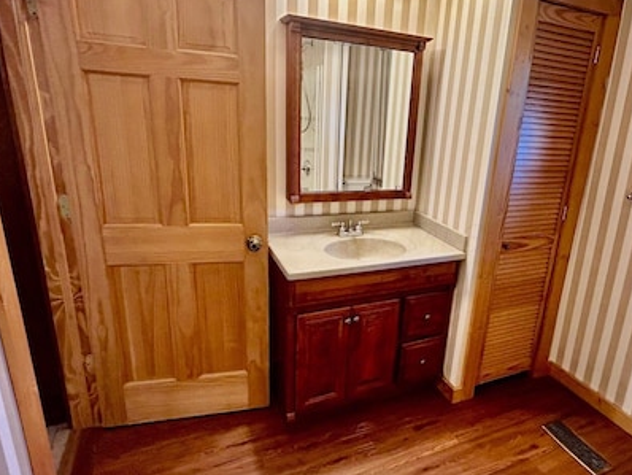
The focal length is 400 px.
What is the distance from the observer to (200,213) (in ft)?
6.20

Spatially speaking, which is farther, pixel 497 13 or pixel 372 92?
pixel 372 92

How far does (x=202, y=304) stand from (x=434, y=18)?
6.24ft

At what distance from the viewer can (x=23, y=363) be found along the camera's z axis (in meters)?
1.17

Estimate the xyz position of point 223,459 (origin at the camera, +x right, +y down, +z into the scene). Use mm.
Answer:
(-383, 980, 1879)

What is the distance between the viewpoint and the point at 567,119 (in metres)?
1.86

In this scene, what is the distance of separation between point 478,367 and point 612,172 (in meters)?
1.26

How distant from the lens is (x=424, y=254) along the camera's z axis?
1.96 metres

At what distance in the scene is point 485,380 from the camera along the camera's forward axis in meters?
2.19

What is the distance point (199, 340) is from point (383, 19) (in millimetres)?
1857

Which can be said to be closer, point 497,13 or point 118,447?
point 497,13

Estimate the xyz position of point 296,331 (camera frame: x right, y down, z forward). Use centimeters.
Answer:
(-7, 42, 187)

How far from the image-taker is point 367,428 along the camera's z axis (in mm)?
2000

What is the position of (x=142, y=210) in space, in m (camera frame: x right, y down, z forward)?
(-0.70, -0.11, 1.85)

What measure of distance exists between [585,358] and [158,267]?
89.6 inches

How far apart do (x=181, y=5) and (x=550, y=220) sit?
1978mm

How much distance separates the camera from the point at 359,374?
6.67ft

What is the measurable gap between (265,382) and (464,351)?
1.05 meters

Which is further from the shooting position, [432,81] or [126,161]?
[432,81]

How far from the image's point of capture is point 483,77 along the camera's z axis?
1782 millimetres

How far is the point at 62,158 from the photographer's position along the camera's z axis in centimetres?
173
